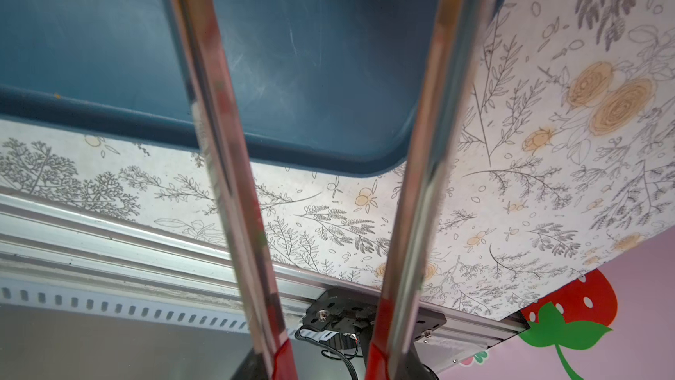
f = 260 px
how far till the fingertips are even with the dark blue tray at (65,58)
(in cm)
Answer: 7.1
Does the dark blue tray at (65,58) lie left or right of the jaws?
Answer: left
